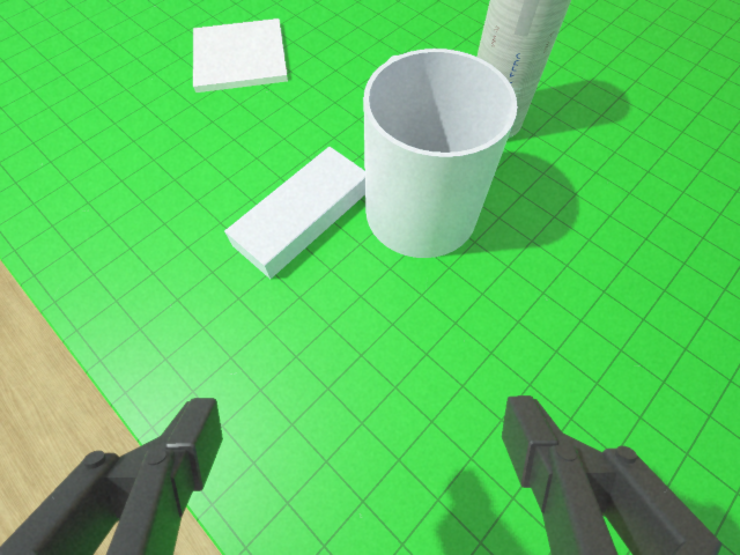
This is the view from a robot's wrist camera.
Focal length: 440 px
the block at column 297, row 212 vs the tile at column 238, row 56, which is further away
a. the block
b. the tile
b. the tile
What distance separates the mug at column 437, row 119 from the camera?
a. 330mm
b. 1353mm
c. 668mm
a. 330mm
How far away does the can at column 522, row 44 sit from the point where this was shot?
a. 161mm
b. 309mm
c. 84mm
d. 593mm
b. 309mm
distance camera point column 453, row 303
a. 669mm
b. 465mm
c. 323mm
c. 323mm
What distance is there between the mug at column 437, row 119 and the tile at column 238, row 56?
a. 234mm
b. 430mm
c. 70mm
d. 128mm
a. 234mm
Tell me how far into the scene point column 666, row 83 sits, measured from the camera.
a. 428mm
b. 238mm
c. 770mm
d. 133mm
a. 428mm
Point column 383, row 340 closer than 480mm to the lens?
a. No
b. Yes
b. Yes
